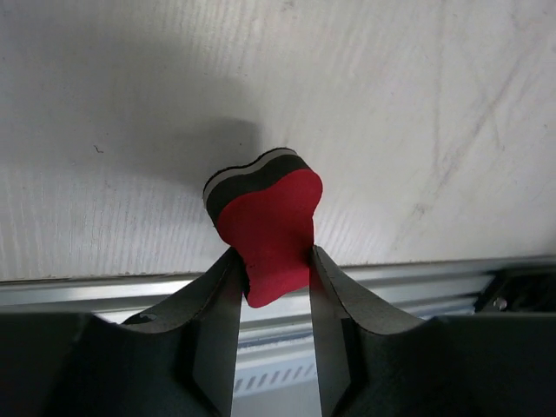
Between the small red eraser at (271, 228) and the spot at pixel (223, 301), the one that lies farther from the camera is the small red eraser at (271, 228).
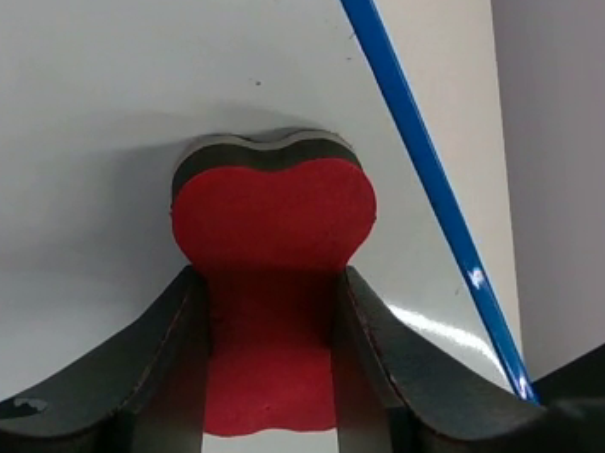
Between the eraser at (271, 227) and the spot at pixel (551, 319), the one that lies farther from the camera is the spot at pixel (551, 319).
